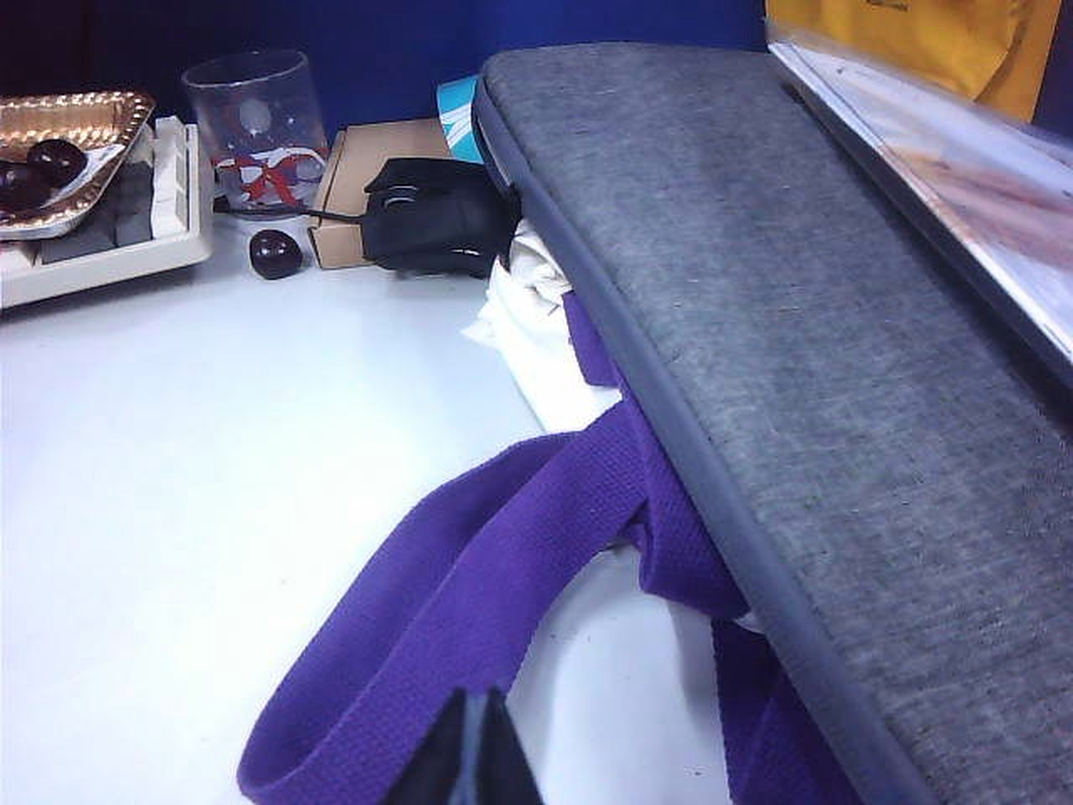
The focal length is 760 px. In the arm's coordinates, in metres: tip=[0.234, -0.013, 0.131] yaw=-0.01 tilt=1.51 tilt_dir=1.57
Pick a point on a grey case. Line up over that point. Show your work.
Grey case: pixel (788, 334)
Spot straight below the gripper: below the image
Offset right in the image ≈ 0.074 m
Offset up in the image ≈ 0.141 m
Image right, in the arm's axes = (cos(yaw), sin(yaw)) = (cos(-0.01), sin(-0.01)) = (1.000, -0.010)
Image up, in the arm's axes = (-sin(yaw), cos(yaw)) = (0.010, 1.000)
Move = offset right × image right + offset up × image up = 0.074 × (1.000, -0.010) + 0.141 × (0.010, 1.000) = (0.075, 0.140) m
Goal = tip + move = (0.234, -0.013) + (0.075, 0.140) = (0.309, 0.127) m
Length of the move = √(0.075² + 0.140²) = 0.159 m
Lined up before the move (within 0.02 m)? 0.159 ≥ 0.02, so no
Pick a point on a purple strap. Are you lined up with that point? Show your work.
Purple strap: pixel (453, 619)
Spot straight below the gripper: below the image
Offset right in the image ≈ -0.026 m
Offset up in the image ≈ 0.077 m
Image right, in the arm's axes = (cos(yaw), sin(yaw)) = (cos(-0.01), sin(-0.01)) = (1.000, -0.010)
Image up, in the arm's axes = (-sin(yaw), cos(yaw)) = (0.010, 1.000)
Move = offset right × image right + offset up × image up = -0.026 × (1.000, -0.010) + 0.077 × (0.010, 1.000) = (-0.025, 0.077) m
Goal = tip + move = (0.234, -0.013) + (-0.025, 0.077) = (0.209, 0.064) m
Length of the move = √((-0.025)² + 0.077²) = 0.081 m
Lined up (within 0.02 m)? 0.081 ≥ 0.02, so no
